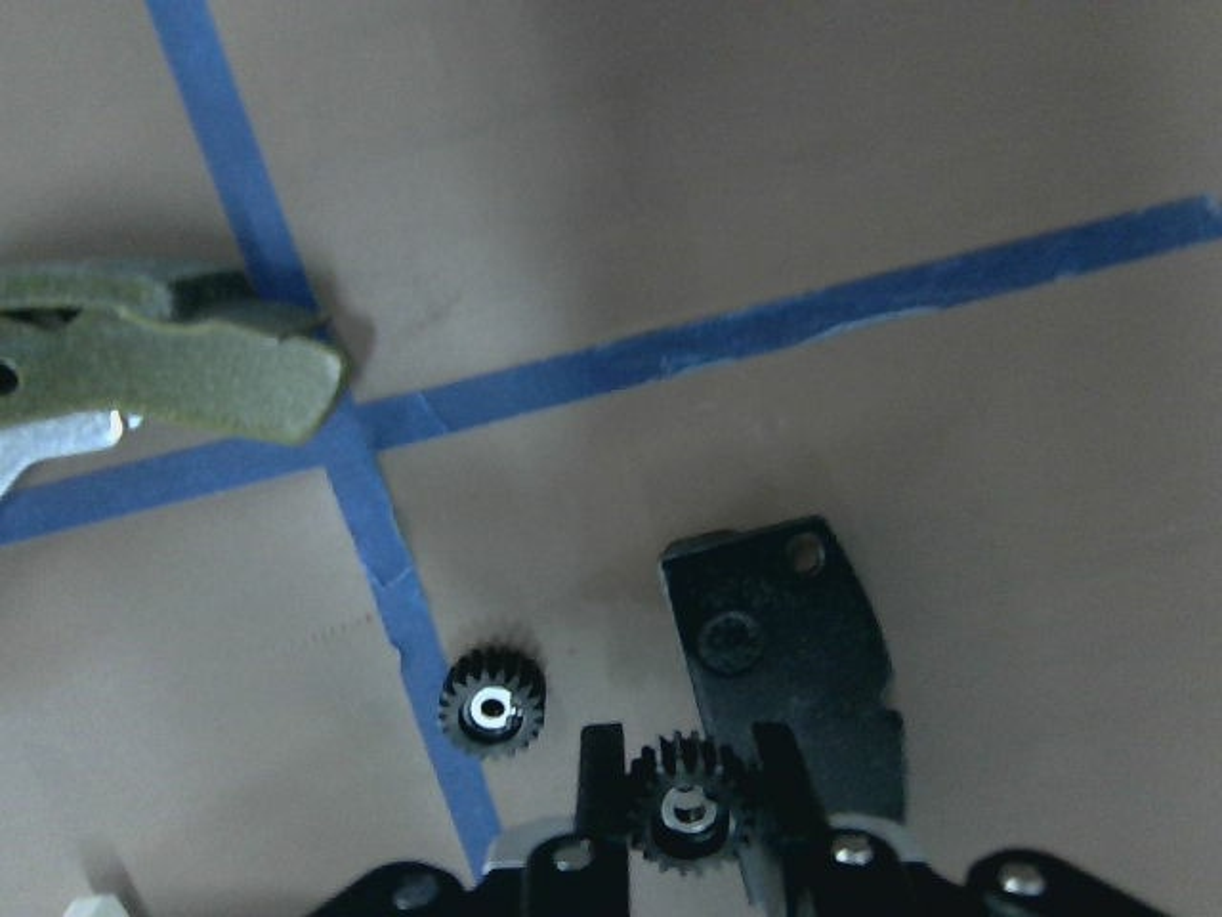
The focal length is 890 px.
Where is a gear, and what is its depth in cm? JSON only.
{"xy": [493, 692], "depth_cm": 18.1}
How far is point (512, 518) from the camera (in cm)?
18.0
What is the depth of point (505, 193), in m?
0.16
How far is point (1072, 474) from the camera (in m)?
0.18
